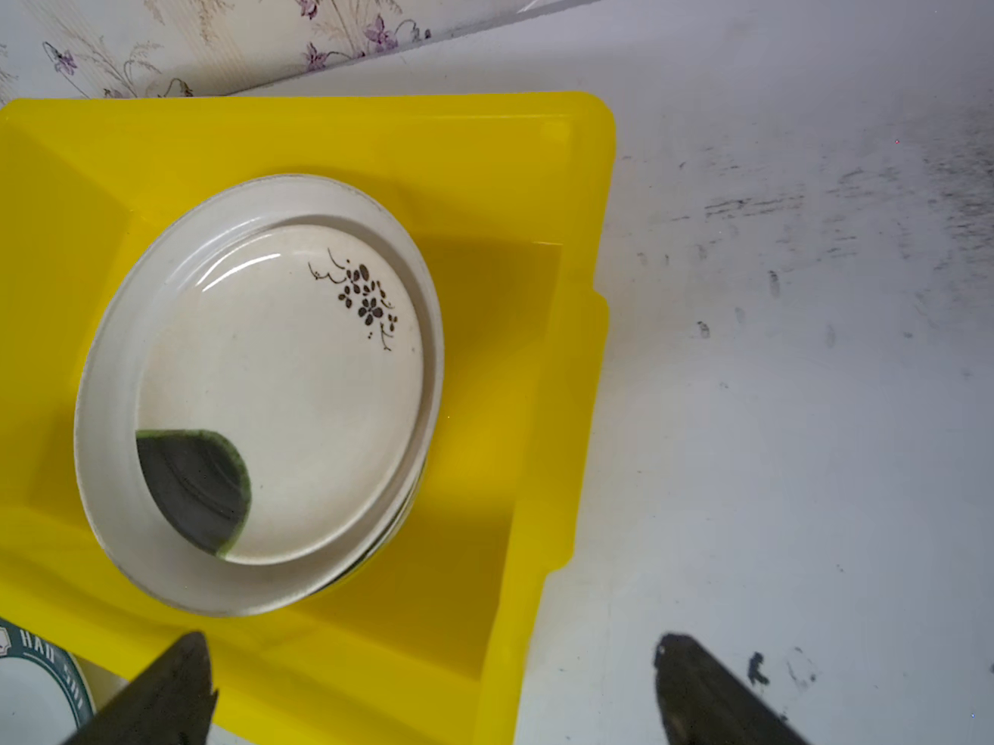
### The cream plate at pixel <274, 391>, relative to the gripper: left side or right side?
left

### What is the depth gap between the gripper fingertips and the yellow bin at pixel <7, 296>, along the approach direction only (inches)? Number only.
10.1

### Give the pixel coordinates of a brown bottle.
No brown bottle in this image.

